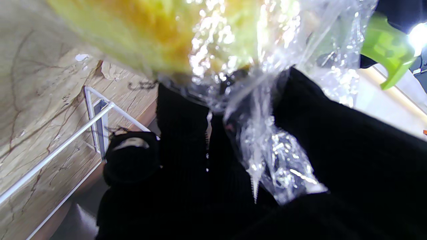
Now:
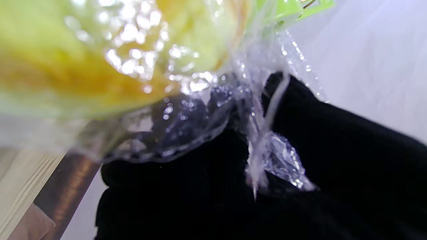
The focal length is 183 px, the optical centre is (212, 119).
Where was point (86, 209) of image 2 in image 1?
out of view
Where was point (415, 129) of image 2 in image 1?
out of view
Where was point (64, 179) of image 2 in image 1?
out of view
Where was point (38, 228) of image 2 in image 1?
out of view
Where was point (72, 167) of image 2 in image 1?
out of view
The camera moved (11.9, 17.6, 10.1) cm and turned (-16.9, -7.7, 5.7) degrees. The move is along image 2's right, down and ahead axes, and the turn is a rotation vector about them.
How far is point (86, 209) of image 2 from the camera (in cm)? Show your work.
Same point in image 1: out of view, so can't triangulate
Estimated depth ≈ 38.5 cm
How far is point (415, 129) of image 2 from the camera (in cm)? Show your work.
Same point in image 1: out of view, so can't triangulate
Estimated depth ≈ 50.5 cm
